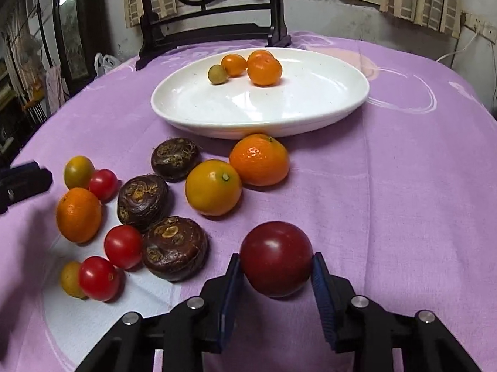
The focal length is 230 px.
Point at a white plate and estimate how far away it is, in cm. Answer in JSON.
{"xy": [319, 88], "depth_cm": 25.9}
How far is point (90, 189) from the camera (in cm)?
15.3
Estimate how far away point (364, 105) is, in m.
0.237
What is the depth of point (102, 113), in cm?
27.1
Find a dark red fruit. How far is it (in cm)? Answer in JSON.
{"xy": [276, 251], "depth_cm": 10.0}
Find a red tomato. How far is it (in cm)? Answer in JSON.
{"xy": [122, 245], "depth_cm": 11.5}
